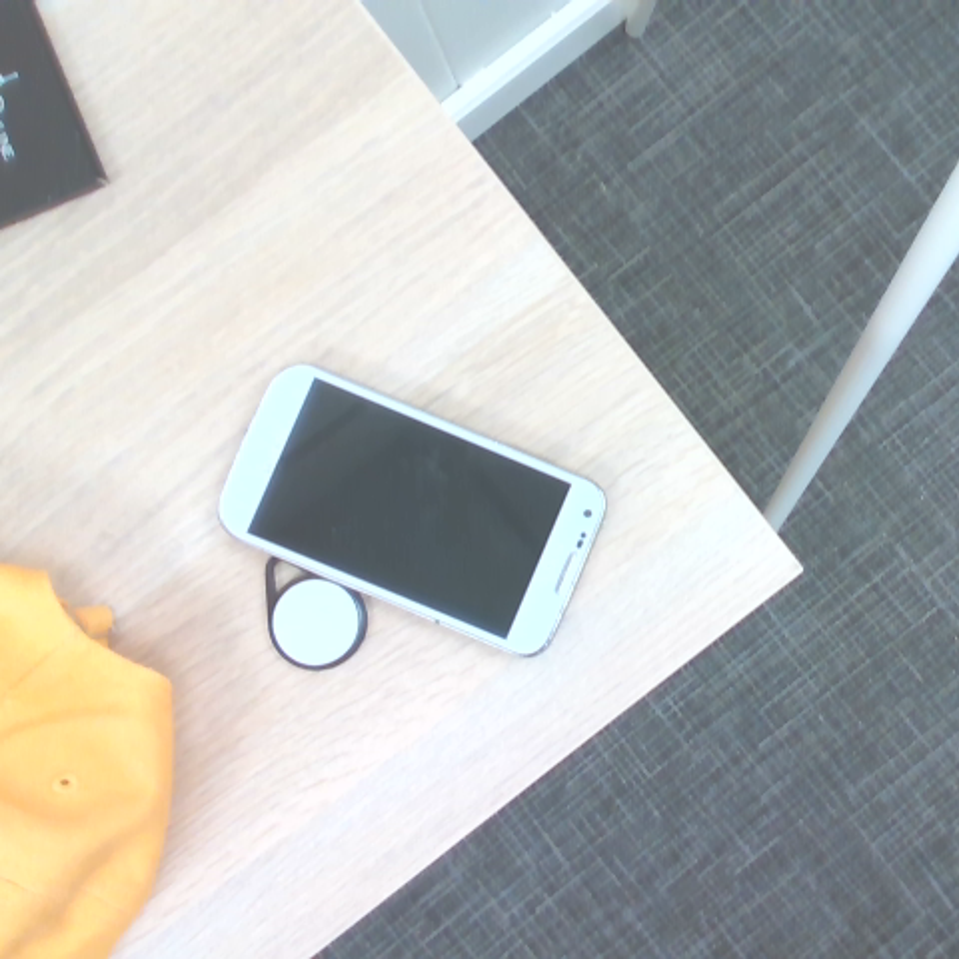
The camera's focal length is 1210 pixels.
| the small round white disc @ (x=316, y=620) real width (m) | 0.037 |
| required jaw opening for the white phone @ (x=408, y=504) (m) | 0.067 |
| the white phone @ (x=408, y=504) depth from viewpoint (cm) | 42.6 |
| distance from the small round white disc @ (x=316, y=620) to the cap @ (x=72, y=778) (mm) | 90 |
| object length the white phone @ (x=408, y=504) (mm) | 130 |
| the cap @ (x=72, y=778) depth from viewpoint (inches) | 14.8 |
